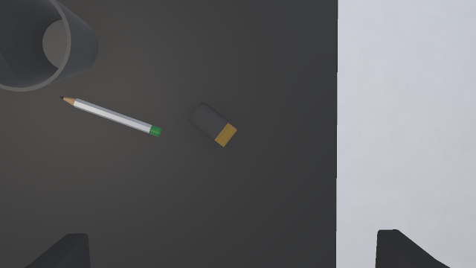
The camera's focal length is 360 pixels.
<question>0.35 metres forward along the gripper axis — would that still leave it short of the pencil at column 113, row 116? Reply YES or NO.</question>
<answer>NO</answer>
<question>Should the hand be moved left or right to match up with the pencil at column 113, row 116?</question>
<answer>Confirmed: left.</answer>
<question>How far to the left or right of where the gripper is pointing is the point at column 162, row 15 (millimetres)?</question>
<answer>Approximately 73 millimetres left.</answer>
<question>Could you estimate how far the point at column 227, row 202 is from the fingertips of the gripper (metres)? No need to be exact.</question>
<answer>It's 0.29 metres.</answer>
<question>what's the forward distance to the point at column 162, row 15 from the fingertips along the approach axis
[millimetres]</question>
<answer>275 millimetres forward.</answer>
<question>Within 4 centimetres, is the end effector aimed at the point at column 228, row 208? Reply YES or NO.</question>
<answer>NO</answer>
